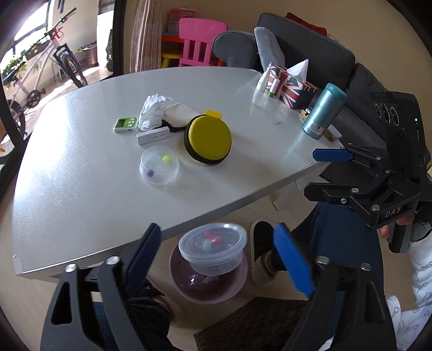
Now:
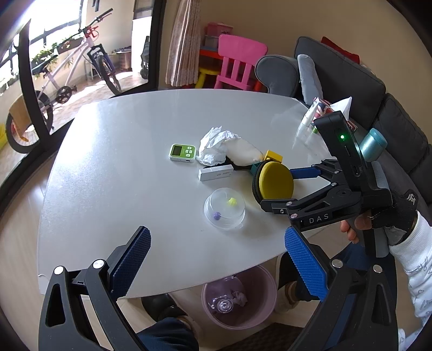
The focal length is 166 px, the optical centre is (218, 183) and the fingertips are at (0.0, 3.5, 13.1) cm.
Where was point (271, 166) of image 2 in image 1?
[201, 120]
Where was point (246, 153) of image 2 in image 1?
[186, 116]
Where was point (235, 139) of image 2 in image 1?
[176, 104]
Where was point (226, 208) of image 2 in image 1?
[160, 166]
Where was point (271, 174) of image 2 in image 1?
[201, 127]
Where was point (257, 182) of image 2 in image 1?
[187, 135]
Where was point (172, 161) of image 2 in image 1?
[117, 133]
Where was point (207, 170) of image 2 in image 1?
[143, 134]
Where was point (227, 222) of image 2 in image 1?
[160, 176]
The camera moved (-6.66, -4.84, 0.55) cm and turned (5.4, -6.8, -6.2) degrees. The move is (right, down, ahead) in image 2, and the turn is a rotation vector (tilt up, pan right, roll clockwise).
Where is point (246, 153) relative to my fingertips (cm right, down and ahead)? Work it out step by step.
Match in image 1: (186, 116)
Lens distortion: too large to triangulate
Depth ≈ 30.7 cm
Right of the camera = (x - centre x) * depth / focal length = (246 - 218) * 30.7 / 166 = 5.2 cm
Down from the camera = (y - centre y) * depth / focal length = (153 - 183) * 30.7 / 166 = -5.5 cm
From the fingertips = (right, down, depth) - fingertips = (5.2, -5.5, 30.7) - (0.0, 3.5, 13.1) = (5.2, -9.0, 17.6) cm
Between the fingers? no
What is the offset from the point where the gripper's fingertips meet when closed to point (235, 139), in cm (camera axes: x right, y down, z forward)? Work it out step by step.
Match in image 1: (176, 104)
Lens distortion: too large to triangulate
Depth ≈ 32.7 cm
Right of the camera ≈ 3.5 cm
Down from the camera ≈ -8.9 cm
From the fingertips = (right, down, depth) - fingertips = (3.5, -8.9, 32.7) - (0.0, 3.5, 13.1) = (3.5, -12.4, 19.6) cm
Between the fingers? no
